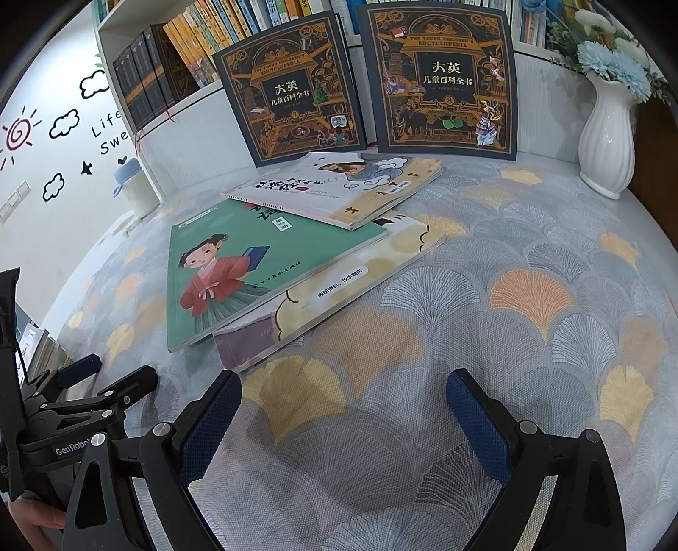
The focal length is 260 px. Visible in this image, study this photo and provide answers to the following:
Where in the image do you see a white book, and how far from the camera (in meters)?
(339,186), 0.240 meters

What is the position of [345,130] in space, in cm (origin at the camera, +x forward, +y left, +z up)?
(32.7, -0.6, 25.1)

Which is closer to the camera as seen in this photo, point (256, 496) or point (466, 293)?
point (256, 496)

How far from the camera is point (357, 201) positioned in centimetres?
20.5

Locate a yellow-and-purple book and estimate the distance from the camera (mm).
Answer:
(339, 293), 151 mm

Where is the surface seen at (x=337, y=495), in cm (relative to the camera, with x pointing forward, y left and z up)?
(8.7, 0.2, -8.1)

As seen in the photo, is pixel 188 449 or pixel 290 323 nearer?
pixel 188 449

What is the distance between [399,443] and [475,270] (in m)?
0.112

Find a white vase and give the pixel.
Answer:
(606, 131)

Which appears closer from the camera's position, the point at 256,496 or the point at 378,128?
the point at 256,496

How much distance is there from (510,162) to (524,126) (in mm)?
94

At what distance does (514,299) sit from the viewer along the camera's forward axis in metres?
0.128

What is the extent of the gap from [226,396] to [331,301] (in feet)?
0.256

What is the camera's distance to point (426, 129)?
0.911 ft

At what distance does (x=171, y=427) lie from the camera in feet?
0.219

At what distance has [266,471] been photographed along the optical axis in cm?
9.8

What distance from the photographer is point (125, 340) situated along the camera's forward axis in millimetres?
176

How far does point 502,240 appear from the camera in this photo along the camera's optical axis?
16.1 cm

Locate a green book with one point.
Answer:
(254, 263)

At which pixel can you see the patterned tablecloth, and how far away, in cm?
[530, 296], 12.6 cm

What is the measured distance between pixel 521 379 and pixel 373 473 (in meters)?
0.081

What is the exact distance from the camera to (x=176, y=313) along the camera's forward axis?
0.158 meters
